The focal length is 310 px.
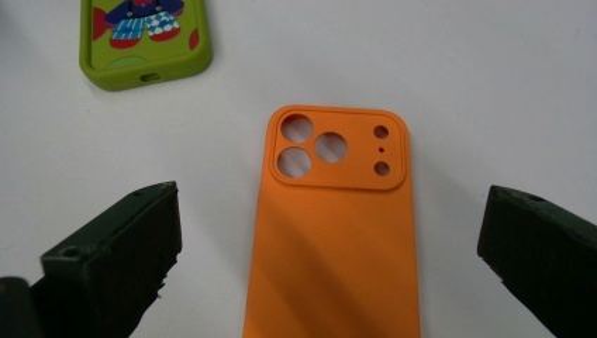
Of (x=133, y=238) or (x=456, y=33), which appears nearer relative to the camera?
(x=133, y=238)

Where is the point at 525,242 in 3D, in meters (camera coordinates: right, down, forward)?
(0.056, 0.018, 0.074)

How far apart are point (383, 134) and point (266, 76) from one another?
3.05 inches

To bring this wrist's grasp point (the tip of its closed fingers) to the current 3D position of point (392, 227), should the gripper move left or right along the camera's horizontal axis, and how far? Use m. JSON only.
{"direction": "right", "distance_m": 0.034}

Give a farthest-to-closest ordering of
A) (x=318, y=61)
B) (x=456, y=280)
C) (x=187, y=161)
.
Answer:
1. (x=318, y=61)
2. (x=187, y=161)
3. (x=456, y=280)

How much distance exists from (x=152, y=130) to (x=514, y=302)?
202 mm

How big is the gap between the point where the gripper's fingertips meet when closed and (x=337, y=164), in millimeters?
40

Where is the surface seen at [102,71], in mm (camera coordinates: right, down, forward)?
(-112, -56, 174)

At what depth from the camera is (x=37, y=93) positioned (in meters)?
0.185

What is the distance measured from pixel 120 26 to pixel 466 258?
0.234 m

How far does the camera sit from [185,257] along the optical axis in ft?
0.490

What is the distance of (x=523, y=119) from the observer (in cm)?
17.0

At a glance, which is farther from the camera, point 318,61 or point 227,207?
point 318,61

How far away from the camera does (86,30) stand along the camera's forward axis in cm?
18.5

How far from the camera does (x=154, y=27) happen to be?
186 mm

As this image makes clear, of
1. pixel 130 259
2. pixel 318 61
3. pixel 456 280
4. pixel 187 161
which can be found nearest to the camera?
pixel 130 259

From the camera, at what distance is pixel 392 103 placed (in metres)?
0.176

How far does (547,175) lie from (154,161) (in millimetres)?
209

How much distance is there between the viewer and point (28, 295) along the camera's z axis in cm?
4.9

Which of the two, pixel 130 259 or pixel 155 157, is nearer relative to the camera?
pixel 130 259

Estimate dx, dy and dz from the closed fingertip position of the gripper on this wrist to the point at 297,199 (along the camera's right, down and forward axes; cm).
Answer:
(-0.9, 0.8, 3.4)

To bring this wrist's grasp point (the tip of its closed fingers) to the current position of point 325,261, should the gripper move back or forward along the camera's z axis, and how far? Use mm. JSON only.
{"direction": "forward", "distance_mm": 24}

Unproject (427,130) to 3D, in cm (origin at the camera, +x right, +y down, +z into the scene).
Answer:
(7.1, -2.1, 17.0)

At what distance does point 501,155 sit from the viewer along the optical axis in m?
0.163

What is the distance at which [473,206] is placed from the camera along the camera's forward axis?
15.4 centimetres

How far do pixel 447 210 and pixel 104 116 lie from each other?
0.197 metres

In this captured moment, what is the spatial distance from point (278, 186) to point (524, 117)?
0.470 feet
